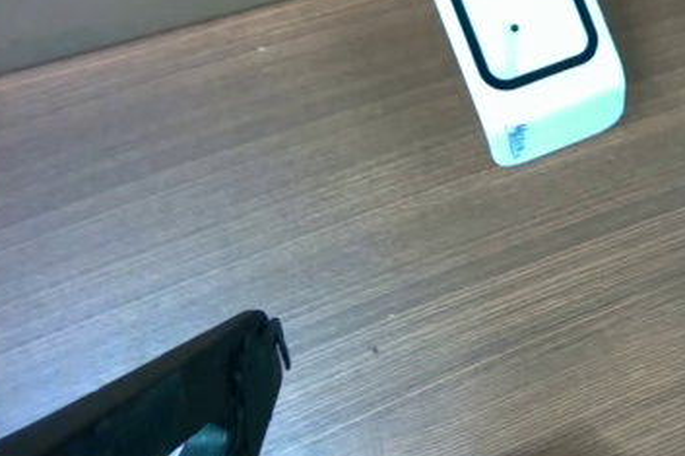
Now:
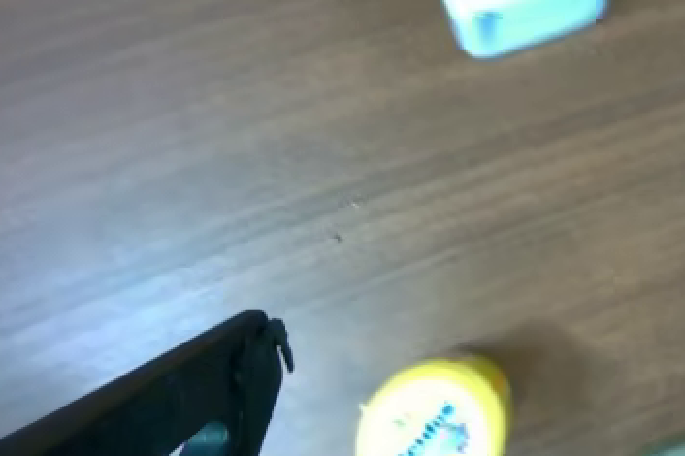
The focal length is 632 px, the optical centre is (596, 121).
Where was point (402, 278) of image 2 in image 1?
[439, 387]
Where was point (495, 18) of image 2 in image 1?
[523, 130]
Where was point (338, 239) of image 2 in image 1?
[375, 351]
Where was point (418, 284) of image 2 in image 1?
[454, 393]
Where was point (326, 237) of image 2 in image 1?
[364, 350]
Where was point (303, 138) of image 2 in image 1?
[340, 250]
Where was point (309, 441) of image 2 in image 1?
out of view
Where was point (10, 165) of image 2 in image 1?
[56, 288]
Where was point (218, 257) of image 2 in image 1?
hidden
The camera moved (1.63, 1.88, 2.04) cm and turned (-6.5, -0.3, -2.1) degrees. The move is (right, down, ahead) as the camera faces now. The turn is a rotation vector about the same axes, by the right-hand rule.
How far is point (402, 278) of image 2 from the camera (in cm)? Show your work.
Same point in image 1: (439, 387)
Lens distortion: small
Corrected for the turn = (439, 387) rotated by (6.5, 0.3, 2.1) degrees = (441, 300)
Disparity in x = 441 - 402 = 39 px
Pixels from centre = 441 - 596 = -155 px
Depth = (focal length * move right - pixels from centre * move ahead) / disparity = (632 * 1.63 - (-155) * 2.04) / 39 = (1030.16 - (-316.2)) / 39 = 1346.36 / 39 = 34.5 cm
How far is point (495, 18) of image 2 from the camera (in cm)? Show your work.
Same point in image 1: (523, 130)
Lens distortion: small
Corrected for the turn = (523, 130) rotated by (6.5, 0.3, 2.1) degrees = (527, 55)
Disparity in y = 55 - 18 = 37 px
Pixels from centre = 55 - 121 = -66 px
Depth = (focal length * move down - pixels from centre * move ahead) / disparity = (632 * 1.88 - (-66) * 2.04) / 37 = (1188.16 - (-134.64)) / 37 = 1322.8 / 37 = 35.8 cm
